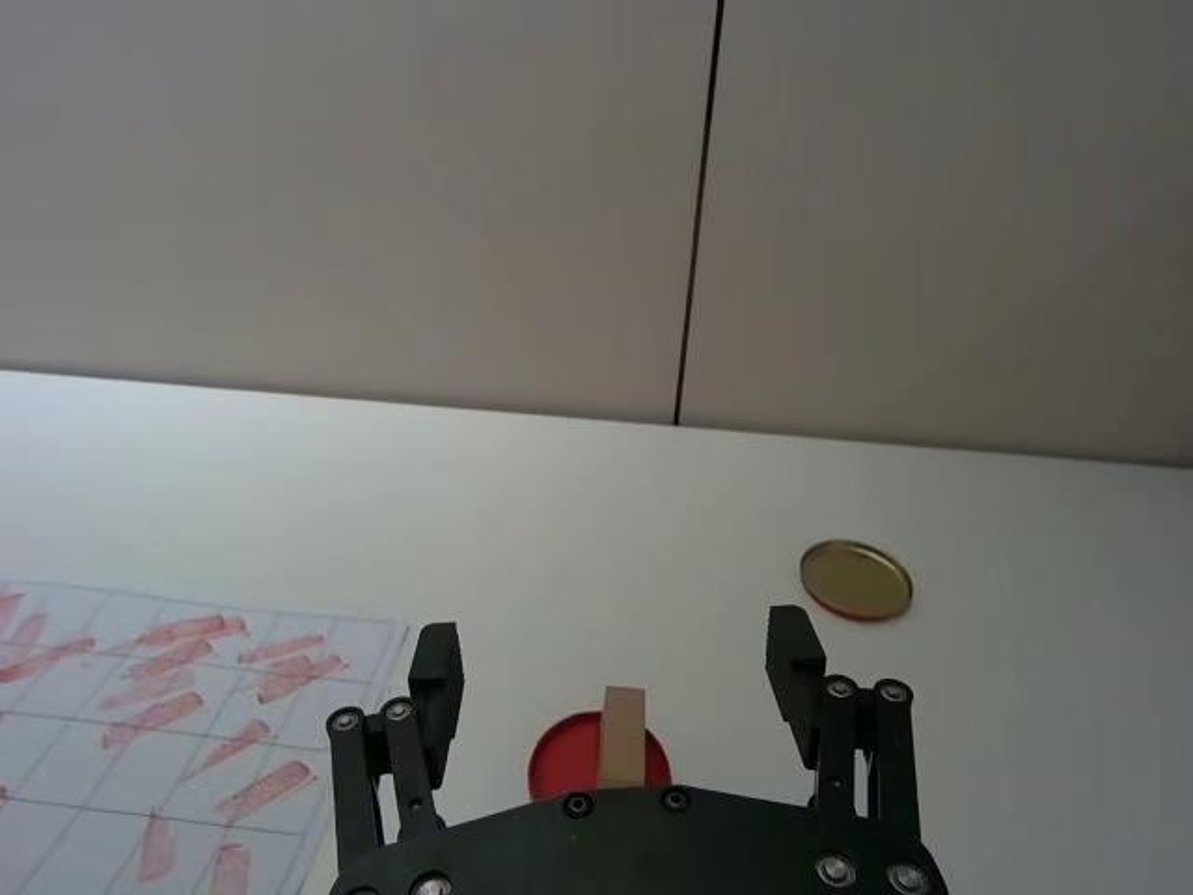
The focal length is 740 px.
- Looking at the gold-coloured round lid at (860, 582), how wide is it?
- ~6.2 centimetres.
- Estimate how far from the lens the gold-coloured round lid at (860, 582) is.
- ~42.7 centimetres.
